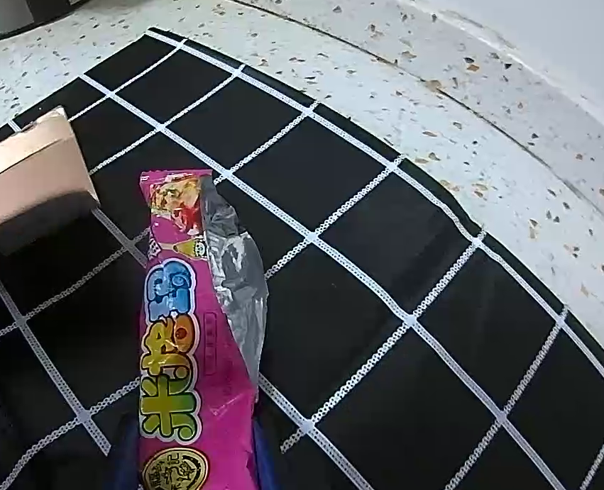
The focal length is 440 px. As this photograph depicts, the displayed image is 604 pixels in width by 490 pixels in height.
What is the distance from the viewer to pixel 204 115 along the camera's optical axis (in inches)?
8.13

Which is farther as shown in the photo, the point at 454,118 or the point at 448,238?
the point at 454,118

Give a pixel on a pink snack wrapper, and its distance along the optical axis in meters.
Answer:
(195, 359), 0.116 meters

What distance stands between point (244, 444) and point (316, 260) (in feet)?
0.248

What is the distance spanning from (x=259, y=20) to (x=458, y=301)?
230 millimetres

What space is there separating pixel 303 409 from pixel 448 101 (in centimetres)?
19.4

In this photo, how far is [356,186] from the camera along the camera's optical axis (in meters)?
0.182

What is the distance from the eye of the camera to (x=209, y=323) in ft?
0.397

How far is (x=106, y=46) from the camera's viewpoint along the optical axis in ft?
0.854

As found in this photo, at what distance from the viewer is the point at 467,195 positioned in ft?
0.642

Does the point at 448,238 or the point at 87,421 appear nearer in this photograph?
the point at 87,421

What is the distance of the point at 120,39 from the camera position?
265mm

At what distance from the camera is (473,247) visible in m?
0.172

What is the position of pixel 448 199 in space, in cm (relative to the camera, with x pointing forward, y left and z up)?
(18.2, -6.4, 2.1)

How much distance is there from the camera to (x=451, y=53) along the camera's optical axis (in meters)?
0.221

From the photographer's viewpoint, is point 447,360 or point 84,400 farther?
point 447,360

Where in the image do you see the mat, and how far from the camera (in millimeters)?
(453, 303), 156 millimeters

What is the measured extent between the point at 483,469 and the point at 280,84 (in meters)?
0.193

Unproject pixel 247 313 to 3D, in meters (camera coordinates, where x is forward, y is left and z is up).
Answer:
(0.129, 0.016, -0.020)
